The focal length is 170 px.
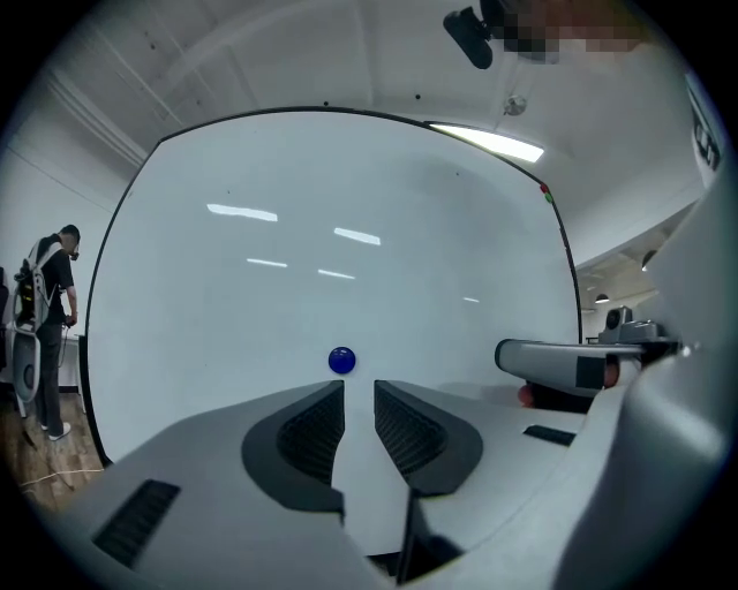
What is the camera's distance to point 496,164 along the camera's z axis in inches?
11.77

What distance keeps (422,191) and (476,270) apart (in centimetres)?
14.7

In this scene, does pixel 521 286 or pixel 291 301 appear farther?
pixel 521 286

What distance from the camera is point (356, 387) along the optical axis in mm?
187

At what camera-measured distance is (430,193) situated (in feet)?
0.805

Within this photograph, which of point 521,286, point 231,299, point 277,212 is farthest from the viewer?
point 521,286

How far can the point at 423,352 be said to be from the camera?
0.669 ft

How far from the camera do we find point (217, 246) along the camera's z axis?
0.188 metres

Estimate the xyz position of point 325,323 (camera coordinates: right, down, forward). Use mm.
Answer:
(-49, 32, 193)

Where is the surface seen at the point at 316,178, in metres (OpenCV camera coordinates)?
(-0.078, -0.173, 0.223)

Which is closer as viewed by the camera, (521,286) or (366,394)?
(366,394)

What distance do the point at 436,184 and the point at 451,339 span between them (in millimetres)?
245

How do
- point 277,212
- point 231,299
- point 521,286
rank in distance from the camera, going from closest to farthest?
point 231,299, point 277,212, point 521,286

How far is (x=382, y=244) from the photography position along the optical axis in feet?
0.717

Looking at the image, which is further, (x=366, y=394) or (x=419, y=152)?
(x=419, y=152)

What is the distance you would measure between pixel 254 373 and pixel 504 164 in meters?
0.646

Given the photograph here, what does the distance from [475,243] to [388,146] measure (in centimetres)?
22.6

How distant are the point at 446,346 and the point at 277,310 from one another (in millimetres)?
213

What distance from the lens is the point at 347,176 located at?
230mm

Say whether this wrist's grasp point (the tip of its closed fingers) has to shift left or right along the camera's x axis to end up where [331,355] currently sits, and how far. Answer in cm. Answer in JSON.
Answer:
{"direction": "left", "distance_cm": 5.0}

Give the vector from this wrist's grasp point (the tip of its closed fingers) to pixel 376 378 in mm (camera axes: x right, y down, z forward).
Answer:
(1, 44, 81)

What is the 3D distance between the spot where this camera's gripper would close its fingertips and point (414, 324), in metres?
0.110

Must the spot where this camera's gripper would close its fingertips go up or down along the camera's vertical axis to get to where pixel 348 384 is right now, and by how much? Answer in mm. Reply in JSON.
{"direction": "down", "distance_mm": 49}

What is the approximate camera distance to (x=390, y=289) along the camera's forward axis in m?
0.210

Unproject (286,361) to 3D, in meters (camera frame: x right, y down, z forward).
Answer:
(-0.094, 0.076, 0.180)

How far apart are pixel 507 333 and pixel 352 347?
0.239 meters

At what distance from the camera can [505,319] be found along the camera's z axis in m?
0.230
